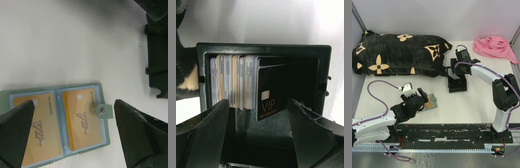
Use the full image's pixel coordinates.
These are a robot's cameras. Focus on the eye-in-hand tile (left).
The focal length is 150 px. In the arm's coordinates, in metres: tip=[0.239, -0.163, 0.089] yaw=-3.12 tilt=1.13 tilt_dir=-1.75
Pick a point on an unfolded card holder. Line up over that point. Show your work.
Unfolded card holder: at (60, 120)
Where the gripper would land: (54, 107)
Gap right in the image ≈ 0.009 m
Gap up in the image ≈ -0.018 m
Image right, in the arm's axes = (cos(yaw), sin(yaw)) = (cos(-3.12), sin(-3.12)) = (-1.000, -0.022)
Image up, in the arm's axes = (-sin(yaw), cos(yaw)) = (0.022, -1.000)
Move = gap right × image right + gap up × image up = 0.009 × (-1.000, -0.022) + (-0.018) × (0.022, -1.000) = (-0.009, 0.018) m
Goal = tip + move = (0.239, -0.163) + (-0.009, 0.018) = (0.230, -0.145) m
Length of the move = √((-0.009)² + 0.018²) = 0.02012 m
Lined up to begin with (within 0.02 m)? 0.02012 ≥ 0.02, so no
